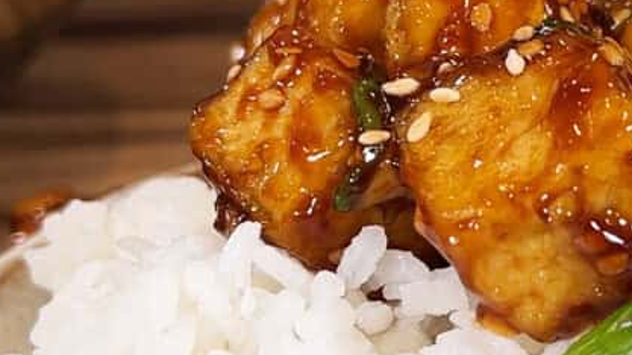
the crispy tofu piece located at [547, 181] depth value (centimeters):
31.5
